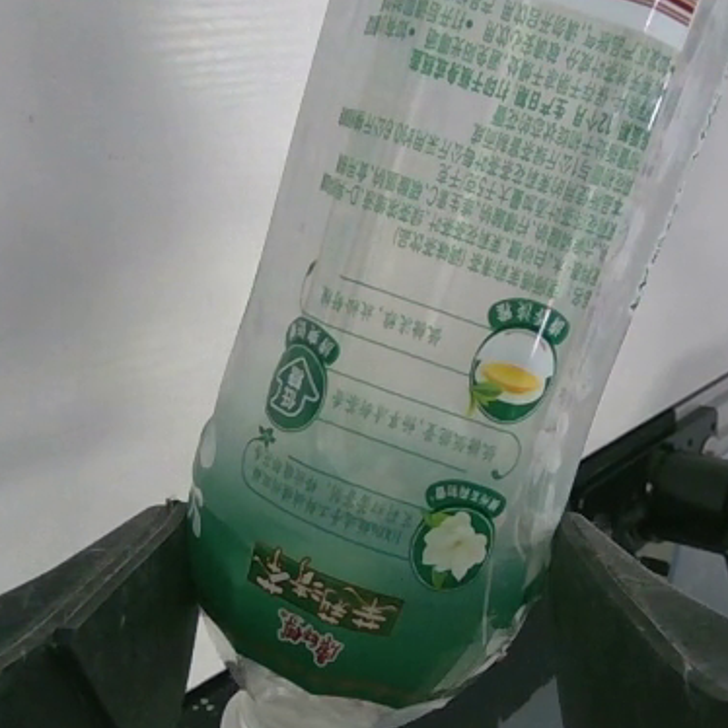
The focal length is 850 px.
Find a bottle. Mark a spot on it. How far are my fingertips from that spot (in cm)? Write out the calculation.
Where the fingertips would meet: pixel (371, 526), depth ≈ 14.9 cm
Bottle: pixel (516, 80), depth ≈ 10.4 cm
Ahead = object depth − fingertip depth = 10.4 − 14.9 = -4.5 cm
Right of the fingertips ≈ 1.9 cm
Down from the fingertips ≈ -6.0 cm
Total distance = √(ahead² + right² + down²) = √((-4.5)² + 1.9² + (-6.0)²) = 7.7 cm
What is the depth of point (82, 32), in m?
0.252
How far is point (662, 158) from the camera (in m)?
0.111
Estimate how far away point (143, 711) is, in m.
0.116
